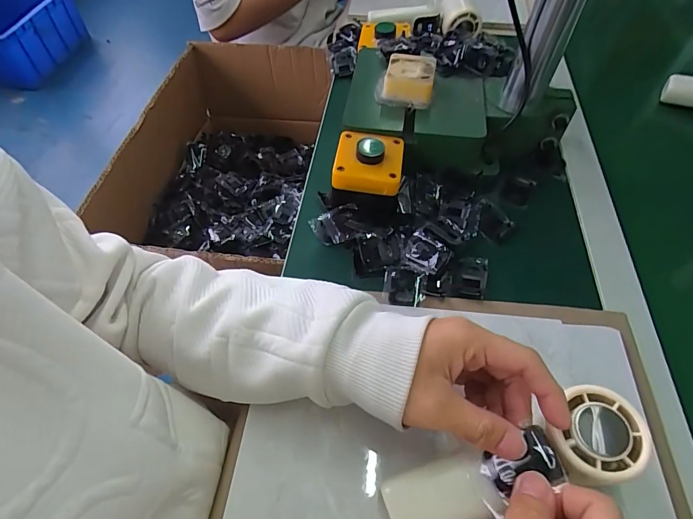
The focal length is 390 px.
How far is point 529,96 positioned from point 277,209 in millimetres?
375

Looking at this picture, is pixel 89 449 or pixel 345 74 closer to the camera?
pixel 89 449

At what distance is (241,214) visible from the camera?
0.609 meters

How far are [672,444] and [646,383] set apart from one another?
0.149 feet

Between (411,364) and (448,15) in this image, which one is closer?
(411,364)

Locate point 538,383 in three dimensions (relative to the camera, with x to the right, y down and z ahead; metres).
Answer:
(0.114, 0.074, 0.231)

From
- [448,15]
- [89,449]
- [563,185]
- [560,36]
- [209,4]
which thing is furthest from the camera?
[209,4]

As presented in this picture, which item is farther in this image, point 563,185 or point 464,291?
point 563,185

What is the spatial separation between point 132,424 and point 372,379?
0.463 feet

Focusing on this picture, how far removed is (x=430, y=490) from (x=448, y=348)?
96 mm

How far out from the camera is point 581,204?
0.428m

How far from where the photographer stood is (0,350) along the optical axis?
175 millimetres

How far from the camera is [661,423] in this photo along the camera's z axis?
300 mm

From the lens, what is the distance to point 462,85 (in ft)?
1.490

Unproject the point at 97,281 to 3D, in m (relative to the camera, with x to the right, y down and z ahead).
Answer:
(-0.174, 0.015, 0.272)

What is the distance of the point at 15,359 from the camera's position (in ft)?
0.591

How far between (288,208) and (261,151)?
0.230m

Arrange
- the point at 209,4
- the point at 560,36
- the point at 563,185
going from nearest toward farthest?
the point at 560,36
the point at 563,185
the point at 209,4

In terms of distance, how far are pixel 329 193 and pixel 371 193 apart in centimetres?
5.4

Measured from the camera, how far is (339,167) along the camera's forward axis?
0.380m

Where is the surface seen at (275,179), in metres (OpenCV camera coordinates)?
(-0.120, -0.136, 0.657)

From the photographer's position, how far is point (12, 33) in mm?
1811

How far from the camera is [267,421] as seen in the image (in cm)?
29.0
